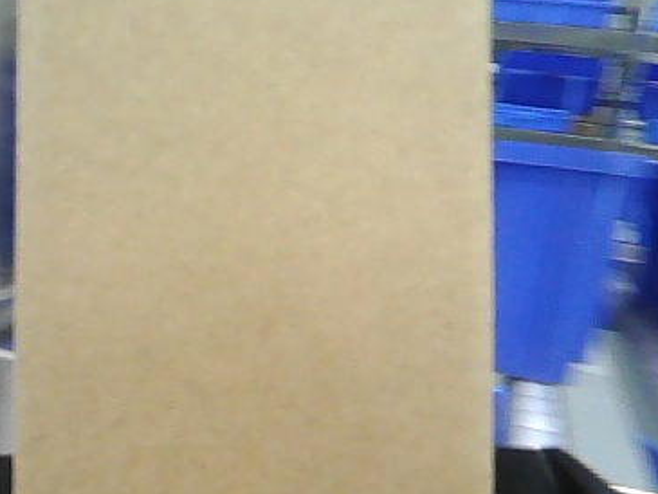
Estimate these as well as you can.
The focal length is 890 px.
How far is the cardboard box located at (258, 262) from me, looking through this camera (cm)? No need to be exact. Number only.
9

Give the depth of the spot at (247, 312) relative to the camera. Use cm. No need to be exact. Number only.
9

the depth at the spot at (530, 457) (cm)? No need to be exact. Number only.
11

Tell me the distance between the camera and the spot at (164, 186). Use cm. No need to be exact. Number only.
9

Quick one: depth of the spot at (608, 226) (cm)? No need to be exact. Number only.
71

